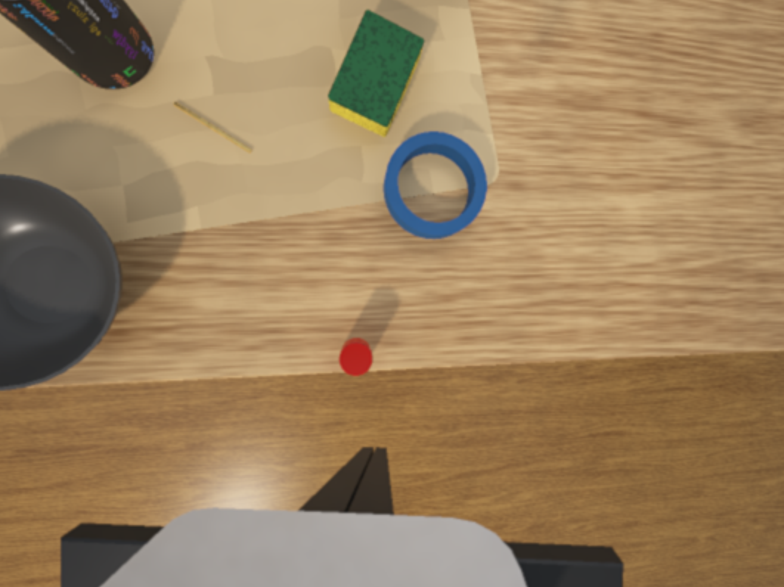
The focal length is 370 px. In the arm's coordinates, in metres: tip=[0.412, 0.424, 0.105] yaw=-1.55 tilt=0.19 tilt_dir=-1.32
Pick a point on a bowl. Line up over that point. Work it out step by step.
Bowl: at (19, 282)
Going straight down, the gripper lands at: (364, 369)
Error right in the image: about -0.297 m
Error up in the image: about 0.071 m
Image right, in the arm's axes = (cos(yaw), sin(yaw)) = (cos(-1.55), sin(-1.55)) = (0.021, -1.000)
Image up, in the arm's axes = (-sin(yaw), cos(yaw)) = (1.000, 0.021)
Move = error right * image right + error up * image up = -0.297 * (0.021, -1.000) + 0.071 * (1.000, 0.021) = (0.065, 0.298) m
Target = tip + move = (0.412, 0.424) + (0.065, 0.298) = (0.477, 0.722) m
Length of the move = sqrt(0.065^2 + 0.298^2) = 0.305 m
Lined up already (within 0.02 m)? 0.305 >= 0.02, so no
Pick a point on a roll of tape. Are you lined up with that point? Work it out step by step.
Roll of tape: at (455, 155)
Going straight down, the gripper lands at: (364, 369)
Error right in the image: about 0.086 m
Error up in the image: about 0.207 m
Image right, in the arm's axes = (cos(yaw), sin(yaw)) = (cos(-1.55), sin(-1.55)) = (0.021, -1.000)
Image up, in the arm's axes = (-sin(yaw), cos(yaw)) = (1.000, 0.021)
Move = error right * image right + error up * image up = 0.086 * (0.021, -1.000) + 0.207 * (1.000, 0.021) = (0.209, -0.082) m
Target = tip + move = (0.412, 0.424) + (0.209, -0.082) = (0.621, 0.342) m
Length of the move = sqrt(0.209^2 + (-0.082)^2) = 0.225 m
Lined up (within 0.02 m)? 0.225 >= 0.02, so no
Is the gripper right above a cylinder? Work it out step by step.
Cylinder: at (356, 357)
Going straight down, the gripper lands at: (364, 369)
Error right in the image: about -0.007 m
Error up in the image: about 0.010 m
Image right, in the arm's axes = (cos(yaw), sin(yaw)) = (cos(-1.55), sin(-1.55)) = (0.021, -1.000)
Image up, in the arm's axes = (-sin(yaw), cos(yaw)) = (1.000, 0.021)
Move = error right * image right + error up * image up = -0.007 * (0.021, -1.000) + 0.010 * (1.000, 0.021) = (0.010, 0.007) m
Target = tip + move = (0.412, 0.424) + (0.010, 0.007) = (0.422, 0.431) m
Length of the move = sqrt(0.010^2 + 0.007^2) = 0.012 m
Lined up (within 0.02 m)? 0.012 < 0.02, so yes
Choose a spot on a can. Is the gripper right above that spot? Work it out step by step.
Can: at (58, 5)
Going straight down, the gripper lands at: (364, 369)
Error right in the image: about -0.209 m
Error up in the image: about 0.254 m
Image right, in the arm's axes = (cos(yaw), sin(yaw)) = (cos(-1.55), sin(-1.55)) = (0.021, -1.000)
Image up, in the arm's axes = (-sin(yaw), cos(yaw)) = (1.000, 0.021)
Move = error right * image right + error up * image up = -0.209 * (0.021, -1.000) + 0.254 * (1.000, 0.021) = (0.250, 0.214) m
Target = tip + move = (0.412, 0.424) + (0.250, 0.214) = (0.662, 0.638) m
Length of the move = sqrt(0.250^2 + 0.214^2) = 0.329 m
Lined up (within 0.02 m)? 0.329 >= 0.02, so no
